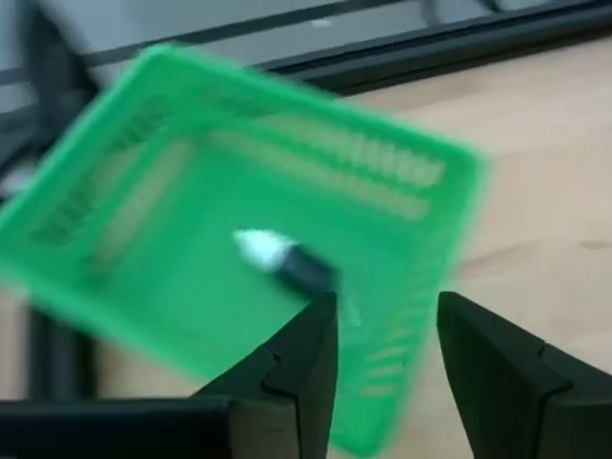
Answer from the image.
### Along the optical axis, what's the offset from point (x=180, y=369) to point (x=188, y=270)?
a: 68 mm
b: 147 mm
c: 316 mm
a

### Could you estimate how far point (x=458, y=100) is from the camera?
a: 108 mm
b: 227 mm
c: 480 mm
b

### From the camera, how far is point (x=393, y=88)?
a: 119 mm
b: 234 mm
b

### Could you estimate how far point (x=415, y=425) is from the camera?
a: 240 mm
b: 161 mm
b

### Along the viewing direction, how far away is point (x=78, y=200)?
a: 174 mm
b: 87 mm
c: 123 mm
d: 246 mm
a

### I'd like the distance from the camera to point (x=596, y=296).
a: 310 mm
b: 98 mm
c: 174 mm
c

